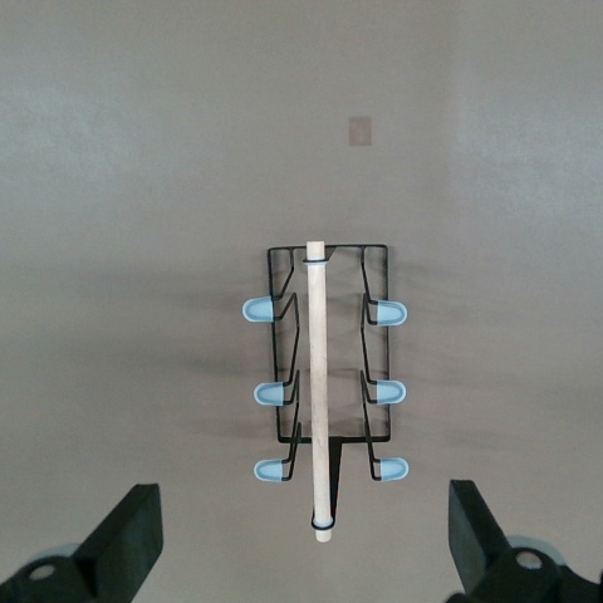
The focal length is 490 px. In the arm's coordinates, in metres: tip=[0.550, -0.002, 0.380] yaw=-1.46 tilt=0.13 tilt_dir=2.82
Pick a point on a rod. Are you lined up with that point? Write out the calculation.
Rod: pixel (315, 248)
Spot straight below the gripper: (346, 292)
Offset right in the image: about -0.016 m
Offset up in the image: about 0.064 m
Image right, in the arm's axes = (cos(yaw), sin(yaw)) = (cos(-1.46), sin(-1.46)) = (0.111, -0.994)
Image up, in the arm's axes = (-sin(yaw), cos(yaw)) = (0.994, 0.111)
Move = offset right * image right + offset up * image up = -0.016 * (0.111, -0.994) + 0.064 * (0.994, 0.111) = (0.062, 0.023) m
New position = tip + move = (0.550, -0.002) + (0.062, 0.023) = (0.612, 0.021) m
Distance to move = sqrt(0.062^2 + 0.023^2) = 0.066 m
Lined up (within 0.02 m)? 0.066 >= 0.02, so no
